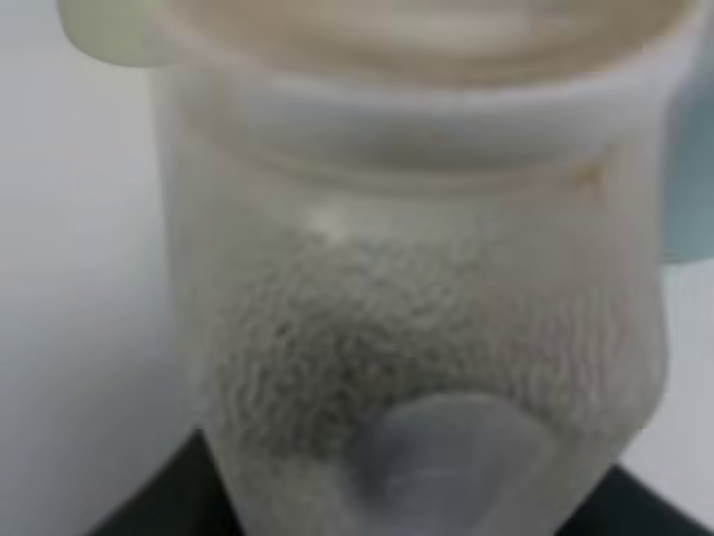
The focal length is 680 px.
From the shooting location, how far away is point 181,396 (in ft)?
0.557

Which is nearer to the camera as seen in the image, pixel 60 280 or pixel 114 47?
pixel 60 280

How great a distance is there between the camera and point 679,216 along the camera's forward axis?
0.225 m

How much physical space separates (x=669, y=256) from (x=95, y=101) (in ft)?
0.673

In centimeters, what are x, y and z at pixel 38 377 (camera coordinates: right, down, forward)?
(-7.7, 2.6, 16.4)

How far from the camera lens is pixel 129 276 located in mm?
189

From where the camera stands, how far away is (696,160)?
206mm

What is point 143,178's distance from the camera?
8.45 inches

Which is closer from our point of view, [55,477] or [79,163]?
[55,477]

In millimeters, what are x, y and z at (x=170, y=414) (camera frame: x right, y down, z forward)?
(-46, 35, 166)

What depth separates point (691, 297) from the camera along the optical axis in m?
0.230

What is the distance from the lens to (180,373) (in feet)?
0.572

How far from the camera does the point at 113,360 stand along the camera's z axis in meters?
0.171

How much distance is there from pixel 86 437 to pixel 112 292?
0.042 meters

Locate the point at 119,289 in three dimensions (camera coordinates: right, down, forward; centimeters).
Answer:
(-6.5, 0.6, 18.5)

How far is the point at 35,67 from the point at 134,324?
118 millimetres

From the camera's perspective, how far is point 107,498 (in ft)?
0.494

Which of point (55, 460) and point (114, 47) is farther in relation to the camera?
point (114, 47)

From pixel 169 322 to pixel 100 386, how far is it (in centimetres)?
2.5

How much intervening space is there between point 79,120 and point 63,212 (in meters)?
0.044

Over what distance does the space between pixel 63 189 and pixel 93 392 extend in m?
0.072
